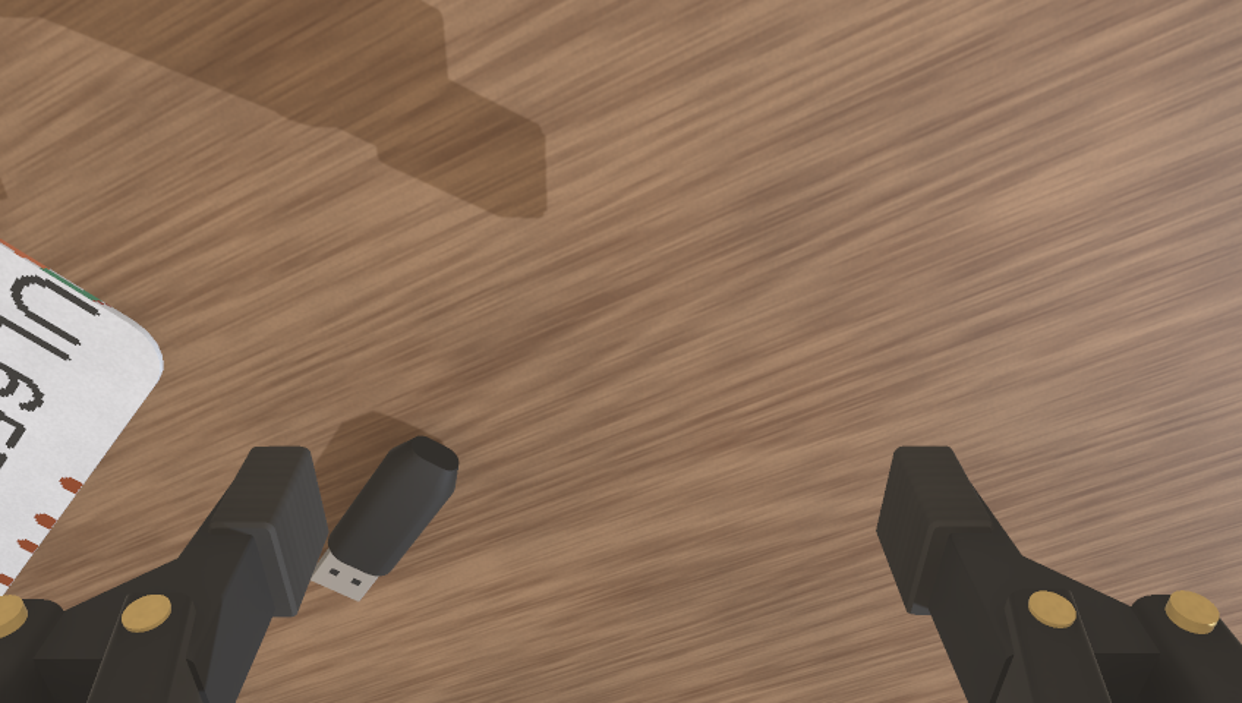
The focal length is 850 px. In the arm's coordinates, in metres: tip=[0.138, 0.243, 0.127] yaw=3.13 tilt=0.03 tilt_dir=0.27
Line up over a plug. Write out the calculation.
Plug: pixel (387, 516)
Spot straight below the gripper: (612, 318)
Offset right in the picture ≈ -0.046 m
Offset up in the picture ≈ -0.042 m
Picture right, in the arm's axes = (cos(yaw), sin(yaw)) = (cos(3.13), sin(3.13)) = (-1.000, 0.012)
Picture up, in the arm's axes = (-sin(yaw), cos(yaw)) = (-0.012, -1.000)
Move = offset right × picture right + offset up × picture up = -0.046 × (-1.000, 0.012) + (-0.042) × (-0.012, -1.000) = (0.047, 0.041) m
New position = tip + move = (0.138, 0.243) + (0.047, 0.041) = (0.185, 0.284) m
Distance to move = √(0.047² + 0.041²) = 0.062 m
Lined up to begin with (within 0.02 m)? 0.062 ≥ 0.02, so no
